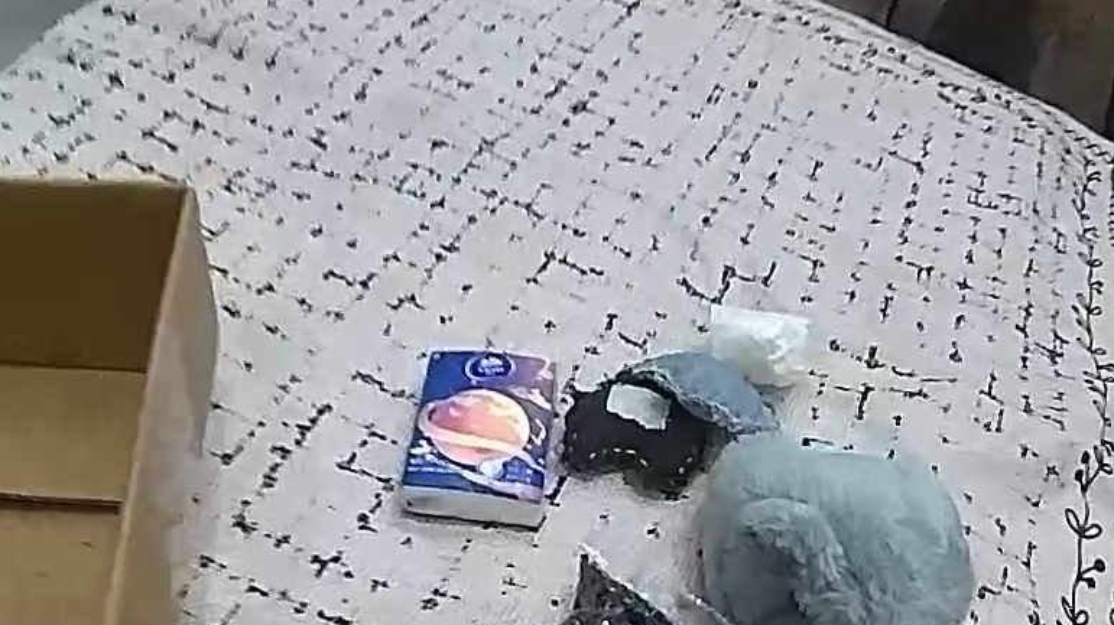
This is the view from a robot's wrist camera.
Assuming grippers parked at each side edge of the image and the closer one picks things up, will the right gripper pick up the fluffy blue plush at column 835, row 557?
Yes.
After mirroring the image horizontally, which of the two has the smaller x coordinate, the fluffy blue plush or the blue tissue pack?
The fluffy blue plush.
Reading the image from its top edge downward, does the fluffy blue plush come after the blue tissue pack?
Yes.
If you slide a sheet of paper up over the printed photo from its bottom edge, which of the fluffy blue plush or the blue tissue pack gets hidden first?
The fluffy blue plush.
